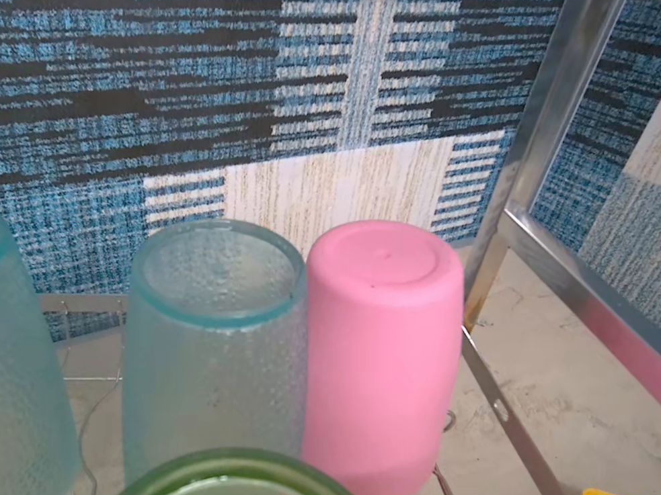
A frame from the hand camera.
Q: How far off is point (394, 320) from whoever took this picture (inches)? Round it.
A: ~7 in
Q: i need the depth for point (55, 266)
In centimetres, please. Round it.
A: ~32 cm
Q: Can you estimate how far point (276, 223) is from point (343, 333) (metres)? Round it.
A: ~0.27 m
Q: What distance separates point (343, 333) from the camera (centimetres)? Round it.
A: ~17 cm
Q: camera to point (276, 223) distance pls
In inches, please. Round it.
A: ~17 in
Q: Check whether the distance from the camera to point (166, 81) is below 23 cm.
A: No
